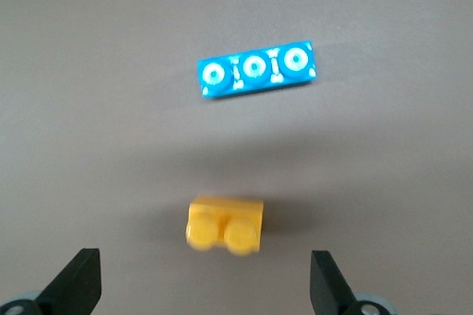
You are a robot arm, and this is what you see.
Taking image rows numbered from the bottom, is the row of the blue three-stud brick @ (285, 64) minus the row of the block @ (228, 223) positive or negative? positive
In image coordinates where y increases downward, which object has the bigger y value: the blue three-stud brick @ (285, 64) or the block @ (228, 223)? the block
